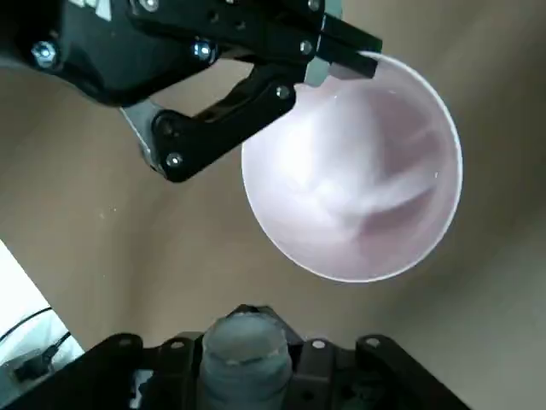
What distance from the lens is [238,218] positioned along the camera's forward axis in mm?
411

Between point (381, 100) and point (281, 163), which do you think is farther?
point (281, 163)

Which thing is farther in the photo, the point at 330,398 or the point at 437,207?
the point at 437,207

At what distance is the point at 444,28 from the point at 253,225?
294 mm

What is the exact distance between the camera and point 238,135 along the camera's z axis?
0.123 meters

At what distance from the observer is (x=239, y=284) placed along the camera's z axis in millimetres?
412

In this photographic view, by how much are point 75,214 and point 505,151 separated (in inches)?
21.91

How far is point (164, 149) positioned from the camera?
11.1 cm

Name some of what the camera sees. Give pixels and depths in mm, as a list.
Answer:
- vitamin box (244, 341): 99 mm

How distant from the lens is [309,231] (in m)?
0.213

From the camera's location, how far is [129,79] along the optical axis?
102mm

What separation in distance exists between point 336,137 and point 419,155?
0.054 m

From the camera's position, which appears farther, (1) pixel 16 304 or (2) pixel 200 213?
(1) pixel 16 304

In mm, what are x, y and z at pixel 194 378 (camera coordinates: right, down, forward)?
(-21, 45, 87)

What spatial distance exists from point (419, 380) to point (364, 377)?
16mm

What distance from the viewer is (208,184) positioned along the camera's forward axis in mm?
423

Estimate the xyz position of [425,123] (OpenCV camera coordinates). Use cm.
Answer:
(7.9, -4.5, 17.3)

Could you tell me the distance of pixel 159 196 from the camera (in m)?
0.447
